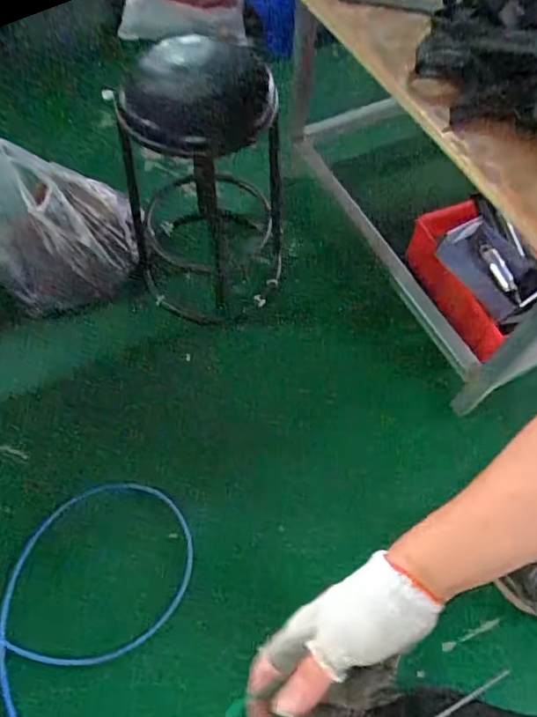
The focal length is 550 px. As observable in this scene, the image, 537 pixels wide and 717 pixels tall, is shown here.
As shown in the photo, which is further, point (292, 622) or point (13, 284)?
point (13, 284)

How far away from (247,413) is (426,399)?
476mm

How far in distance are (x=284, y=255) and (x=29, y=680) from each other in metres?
1.14

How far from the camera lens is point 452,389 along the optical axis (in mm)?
1341

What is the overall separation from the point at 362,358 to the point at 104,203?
2.514ft

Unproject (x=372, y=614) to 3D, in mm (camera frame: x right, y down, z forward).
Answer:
(74, 182, 389)

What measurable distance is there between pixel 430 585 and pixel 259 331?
1116mm

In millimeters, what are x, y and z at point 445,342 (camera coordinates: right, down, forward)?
(415, -38, 1289)

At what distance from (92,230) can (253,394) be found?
1.927ft

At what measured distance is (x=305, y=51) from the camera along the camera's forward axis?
1065 mm

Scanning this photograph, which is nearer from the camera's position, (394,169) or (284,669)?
(284,669)

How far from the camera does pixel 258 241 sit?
154.1cm

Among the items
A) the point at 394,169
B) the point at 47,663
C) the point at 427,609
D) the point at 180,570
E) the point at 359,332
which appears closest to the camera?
the point at 427,609

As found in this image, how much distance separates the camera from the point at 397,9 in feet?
2.52

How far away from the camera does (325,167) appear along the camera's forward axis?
59.64 inches

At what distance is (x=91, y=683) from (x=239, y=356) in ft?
2.80

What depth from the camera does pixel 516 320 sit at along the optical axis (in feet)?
4.10

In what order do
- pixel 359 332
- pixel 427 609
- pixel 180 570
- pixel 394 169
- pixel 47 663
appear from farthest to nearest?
pixel 394 169 → pixel 359 332 → pixel 180 570 → pixel 47 663 → pixel 427 609

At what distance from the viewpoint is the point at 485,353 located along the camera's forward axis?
127.3cm

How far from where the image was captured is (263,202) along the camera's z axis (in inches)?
55.89

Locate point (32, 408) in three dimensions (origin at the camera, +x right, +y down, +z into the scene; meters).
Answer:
(-0.619, 0.130, 1.436)

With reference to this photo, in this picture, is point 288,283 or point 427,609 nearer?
point 427,609

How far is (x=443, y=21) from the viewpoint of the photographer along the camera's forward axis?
2.152ft
